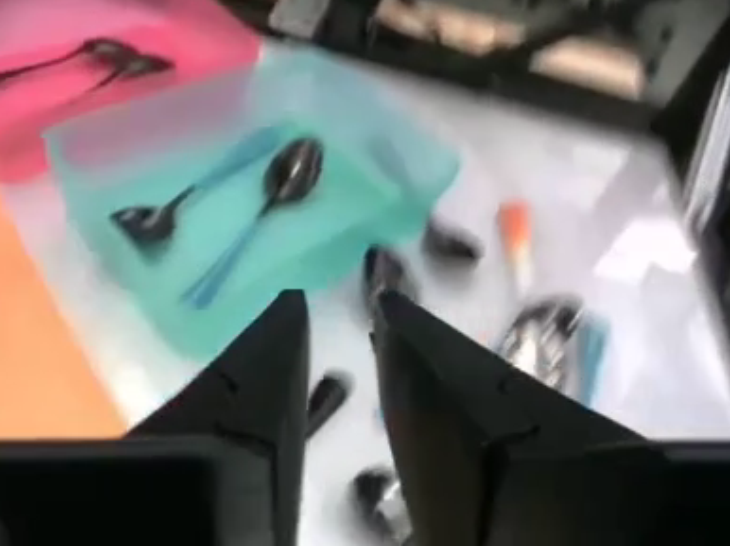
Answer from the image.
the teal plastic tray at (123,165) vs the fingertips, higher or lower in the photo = Higher
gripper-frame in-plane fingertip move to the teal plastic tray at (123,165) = Left 13.4 cm / down 7.1 cm
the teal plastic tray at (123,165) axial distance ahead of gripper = 35.6 cm
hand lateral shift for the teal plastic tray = Left 13.4 cm
